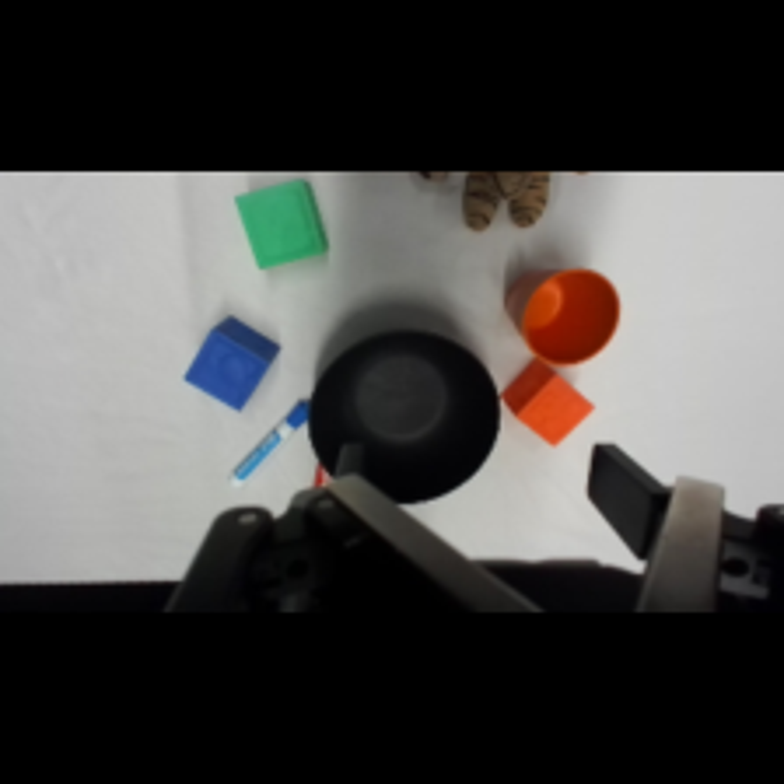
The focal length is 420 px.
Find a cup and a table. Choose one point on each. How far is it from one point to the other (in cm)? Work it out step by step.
Cup: at (568, 313), depth ≈ 40.2 cm
Table: at (106, 351), depth ≈ 40.9 cm
Difference across the image ≈ 44.5 cm
Depth difference = 40.9 - 40.2 = 0.7 cm
Distance = sqrt(difference across the image^2 + depth difference^2) = sqrt(44.5^2 + 0.7^2) = 44.5 cm
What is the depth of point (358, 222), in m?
0.38
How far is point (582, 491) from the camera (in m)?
0.50
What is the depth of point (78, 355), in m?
0.41
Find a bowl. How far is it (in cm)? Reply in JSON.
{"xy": [407, 418], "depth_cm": 44.5}
